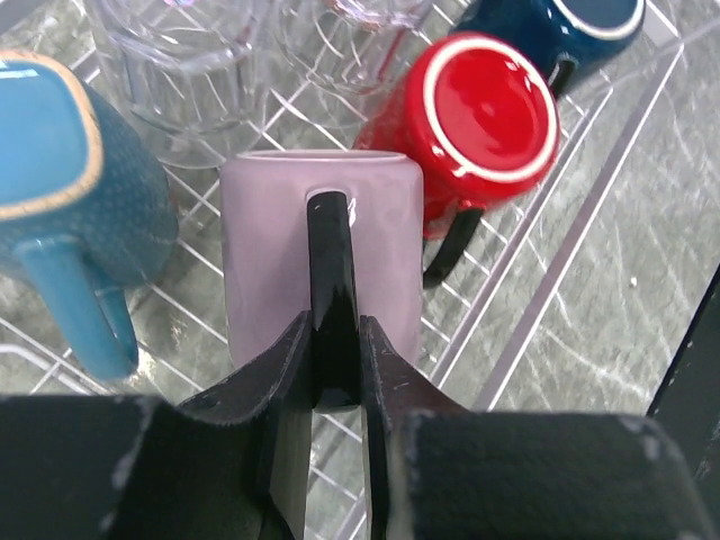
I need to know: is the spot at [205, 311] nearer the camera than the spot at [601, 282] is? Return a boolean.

true

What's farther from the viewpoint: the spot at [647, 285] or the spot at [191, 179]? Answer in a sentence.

It would be the spot at [647, 285].

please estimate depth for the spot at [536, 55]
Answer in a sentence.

I'd say 0.240m.

